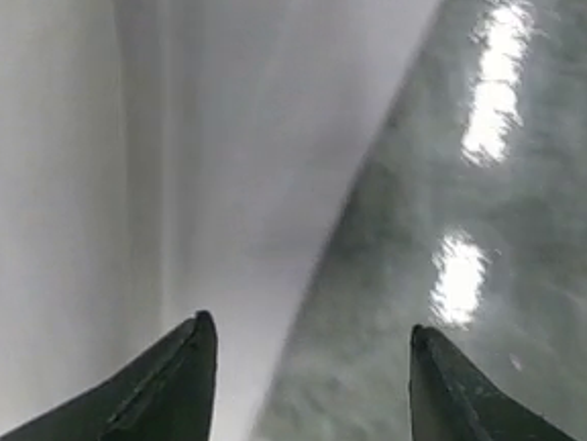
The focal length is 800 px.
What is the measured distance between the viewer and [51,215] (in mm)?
172

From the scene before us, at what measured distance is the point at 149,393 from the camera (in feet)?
0.345

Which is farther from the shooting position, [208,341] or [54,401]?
[54,401]

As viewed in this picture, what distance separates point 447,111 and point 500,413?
80 mm

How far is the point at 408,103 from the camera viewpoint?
16.2 centimetres

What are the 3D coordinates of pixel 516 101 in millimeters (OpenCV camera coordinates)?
(46, -24, 162)

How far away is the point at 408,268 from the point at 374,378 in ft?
0.095

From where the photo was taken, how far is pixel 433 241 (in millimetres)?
173

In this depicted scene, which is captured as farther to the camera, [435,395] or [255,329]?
[255,329]

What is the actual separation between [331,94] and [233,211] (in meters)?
0.032

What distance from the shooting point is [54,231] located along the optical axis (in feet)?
0.568

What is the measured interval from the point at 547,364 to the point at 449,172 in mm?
54

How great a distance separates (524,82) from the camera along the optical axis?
16.0 centimetres

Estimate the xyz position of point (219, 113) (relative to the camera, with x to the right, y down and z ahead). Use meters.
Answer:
(-0.015, -0.022, 0.164)

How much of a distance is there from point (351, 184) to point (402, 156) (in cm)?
1.2

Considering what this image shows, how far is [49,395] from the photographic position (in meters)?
0.188

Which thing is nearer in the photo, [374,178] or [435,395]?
[435,395]

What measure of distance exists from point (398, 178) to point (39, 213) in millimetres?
76

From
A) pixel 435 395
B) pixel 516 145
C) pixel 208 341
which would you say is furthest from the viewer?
pixel 516 145

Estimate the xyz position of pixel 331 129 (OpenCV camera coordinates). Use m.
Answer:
(0.008, -0.019, 0.165)

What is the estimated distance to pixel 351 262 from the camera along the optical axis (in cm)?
17.5

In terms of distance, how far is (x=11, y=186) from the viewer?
0.557ft

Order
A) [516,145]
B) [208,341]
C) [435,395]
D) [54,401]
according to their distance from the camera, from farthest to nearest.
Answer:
[54,401], [516,145], [208,341], [435,395]
